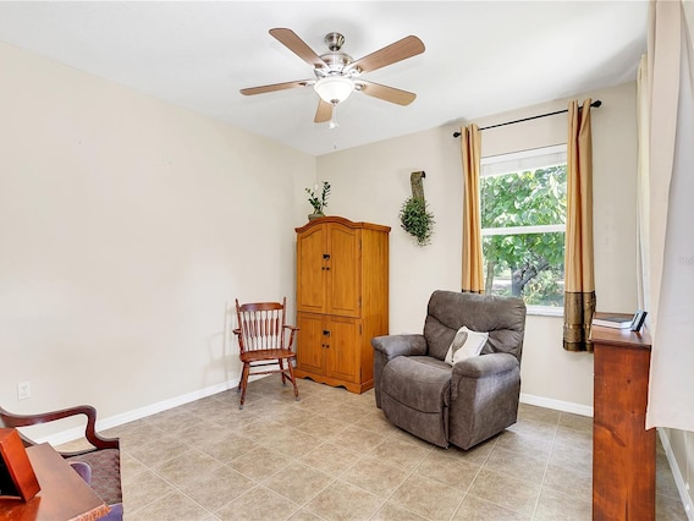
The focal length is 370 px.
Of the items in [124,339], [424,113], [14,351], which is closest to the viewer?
[14,351]

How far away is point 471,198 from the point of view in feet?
11.8

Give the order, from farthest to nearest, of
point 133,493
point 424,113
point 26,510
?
point 424,113 > point 133,493 > point 26,510

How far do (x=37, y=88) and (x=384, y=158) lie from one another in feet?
10.4

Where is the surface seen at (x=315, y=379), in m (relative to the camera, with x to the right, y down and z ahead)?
(-0.34, 1.29, 4.02)

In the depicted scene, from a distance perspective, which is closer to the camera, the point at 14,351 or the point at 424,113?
the point at 14,351

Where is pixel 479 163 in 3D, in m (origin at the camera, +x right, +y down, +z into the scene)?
(1.27, -0.94, 3.67)

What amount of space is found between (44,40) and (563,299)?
4.30 m

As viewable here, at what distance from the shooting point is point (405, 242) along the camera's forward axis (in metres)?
4.17

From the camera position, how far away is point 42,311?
2.49 m

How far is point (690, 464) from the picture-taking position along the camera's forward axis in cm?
188

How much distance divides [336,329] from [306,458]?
1564mm

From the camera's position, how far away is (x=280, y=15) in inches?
85.1

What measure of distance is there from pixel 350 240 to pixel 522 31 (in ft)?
7.11

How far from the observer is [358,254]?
3753mm

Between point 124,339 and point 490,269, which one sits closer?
point 124,339

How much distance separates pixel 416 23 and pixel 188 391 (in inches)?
135

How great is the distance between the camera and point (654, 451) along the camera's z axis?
5.44ft

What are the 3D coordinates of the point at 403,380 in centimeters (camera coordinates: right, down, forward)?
(40, 86, 270)

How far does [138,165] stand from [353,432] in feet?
9.06

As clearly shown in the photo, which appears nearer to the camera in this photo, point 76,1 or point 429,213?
point 76,1

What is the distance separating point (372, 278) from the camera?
390 centimetres

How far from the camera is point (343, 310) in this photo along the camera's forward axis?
3.83 metres
